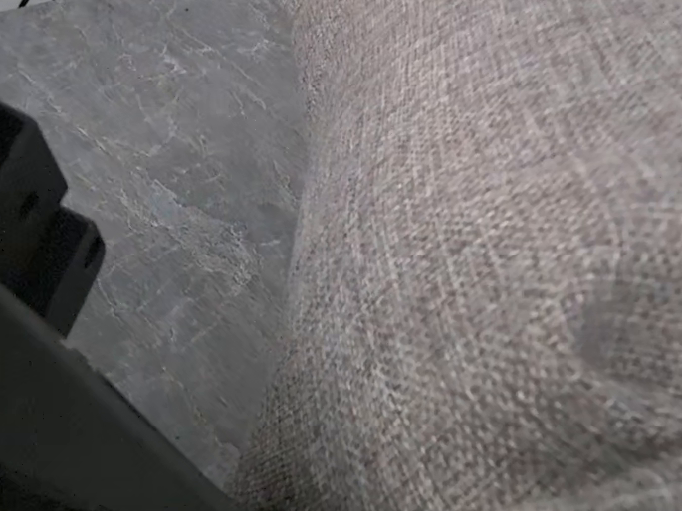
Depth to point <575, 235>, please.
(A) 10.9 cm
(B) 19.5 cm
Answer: A
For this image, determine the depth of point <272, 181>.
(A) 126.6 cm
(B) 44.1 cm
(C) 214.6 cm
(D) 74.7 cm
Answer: B
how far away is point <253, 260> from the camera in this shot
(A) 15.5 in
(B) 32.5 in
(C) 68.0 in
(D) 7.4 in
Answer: A
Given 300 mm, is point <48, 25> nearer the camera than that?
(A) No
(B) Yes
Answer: A
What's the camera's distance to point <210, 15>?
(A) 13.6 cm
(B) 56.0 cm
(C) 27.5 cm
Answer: B
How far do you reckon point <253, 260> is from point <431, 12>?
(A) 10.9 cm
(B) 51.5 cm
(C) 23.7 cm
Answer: C
